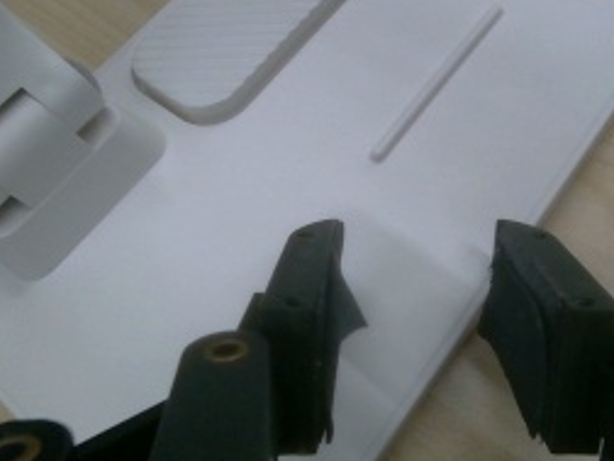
How far off is pixel [169, 220] from pixel [213, 196], in centimeters? Answer in JSON.
Answer: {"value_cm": 1.1}
Is pixel [515, 323] nearer the camera than pixel [169, 220], or is it the reverse? Answer in JSON.
Answer: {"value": "pixel [515, 323]"}
Can you tell me whether pixel [330, 89] or pixel [590, 342] is closer to the camera? Answer in JSON.
Answer: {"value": "pixel [590, 342]"}
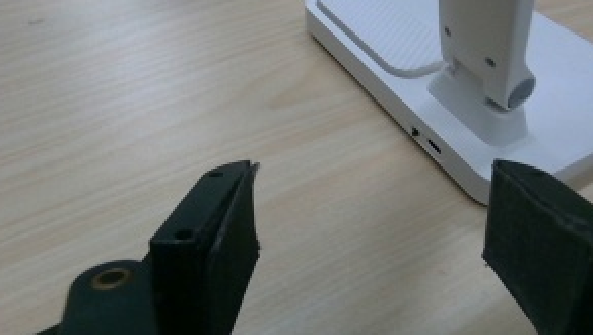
How far off is pixel [388, 242] from pixel [451, 37], in centimeters? Answer in JSON.
Answer: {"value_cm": 8.4}
Is pixel [386, 15] nearer the camera than pixel [388, 222], or is it the reverse? Answer in JSON.
Answer: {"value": "pixel [388, 222]"}
Can you tell me whether pixel [222, 35] or pixel [51, 126] is closer to the camera? Answer in JSON.
Answer: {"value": "pixel [51, 126]"}
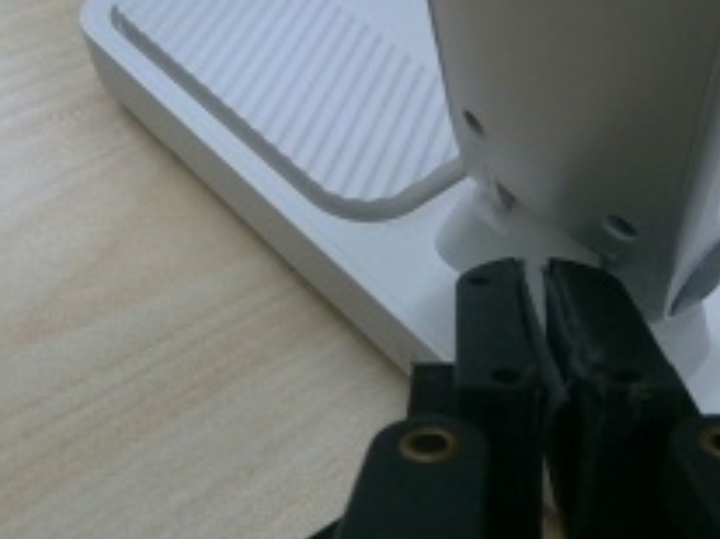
How far off is pixel [99, 346] from pixel [638, 144], in centimeters? Answer in JSON.
Answer: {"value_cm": 10.8}
Is pixel [335, 349] nearer the camera than pixel [113, 88], or is it the reverse? Answer in JSON.
Answer: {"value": "pixel [335, 349]"}
Can you tell me whether pixel [182, 74] or pixel [467, 33] is closer to the camera? Answer in JSON.
Answer: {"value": "pixel [467, 33]"}
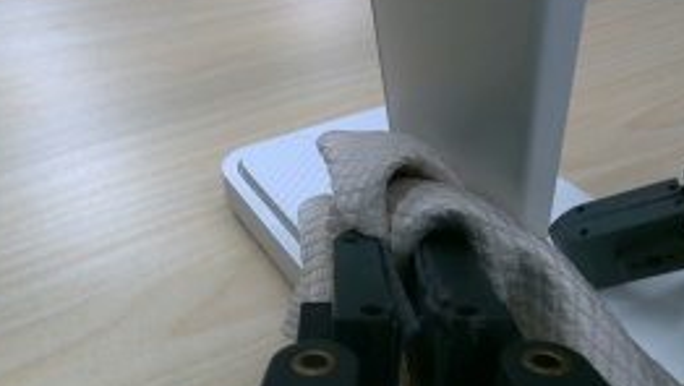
How far off is pixel [236, 9] from pixel [48, 249], in centimeters? Answer in JSON.
Answer: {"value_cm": 23.9}
Is pixel [298, 71] nearer the camera than pixel [24, 230], or is it the reverse? Answer in JSON.
Answer: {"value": "pixel [24, 230]"}
Can you tell me whether pixel [236, 9] or pixel [87, 353] is closer to the camera? Answer in JSON.
Answer: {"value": "pixel [87, 353]"}
